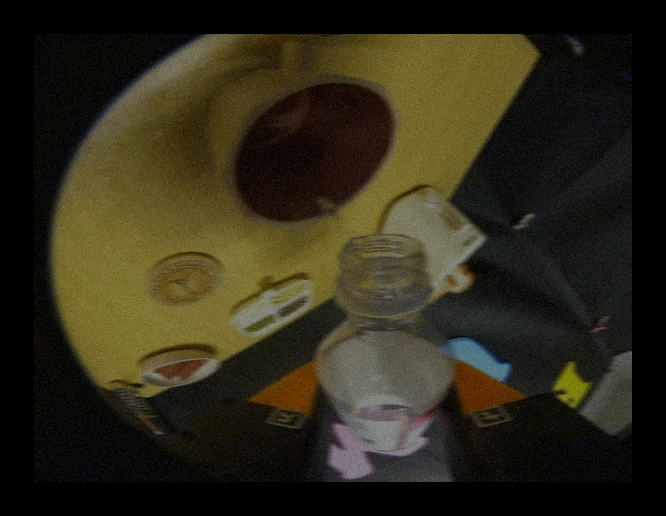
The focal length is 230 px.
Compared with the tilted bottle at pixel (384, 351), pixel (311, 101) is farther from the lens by 4.6cm.
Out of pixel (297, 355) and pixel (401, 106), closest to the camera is pixel (401, 106).
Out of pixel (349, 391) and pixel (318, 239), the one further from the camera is pixel (318, 239).
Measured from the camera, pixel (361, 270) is 7.7cm away.
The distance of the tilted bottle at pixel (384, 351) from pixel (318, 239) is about 28.2cm.
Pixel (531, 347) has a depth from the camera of 56.3cm.
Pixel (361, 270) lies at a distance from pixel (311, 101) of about 14.6cm.
